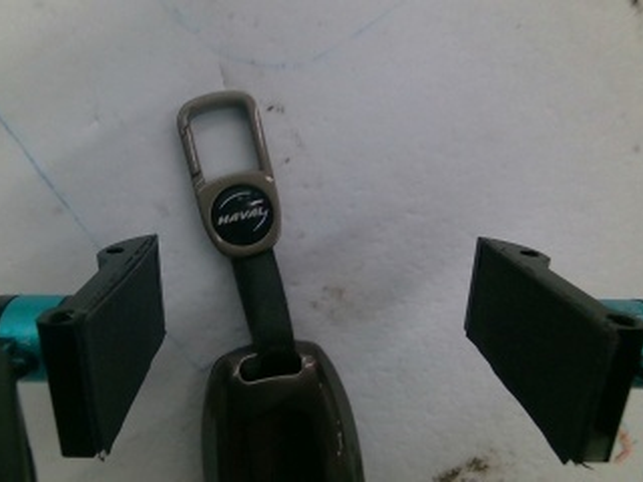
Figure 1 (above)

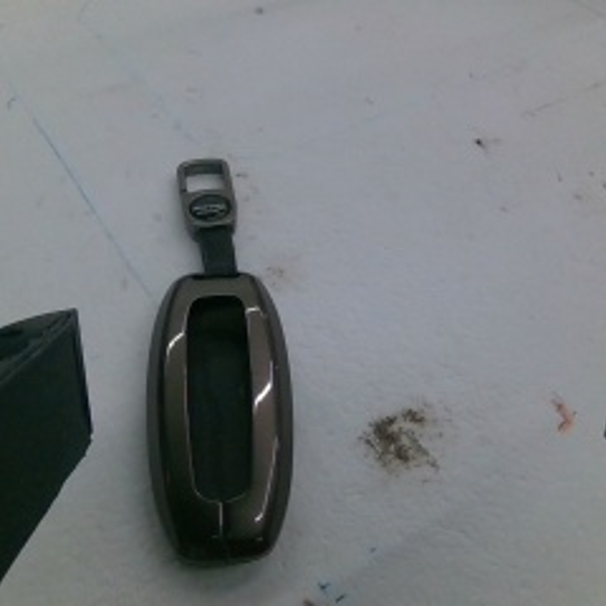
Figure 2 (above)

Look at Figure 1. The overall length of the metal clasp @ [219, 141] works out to 4.3 cm.
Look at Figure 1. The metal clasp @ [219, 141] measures 2.1 cm across.
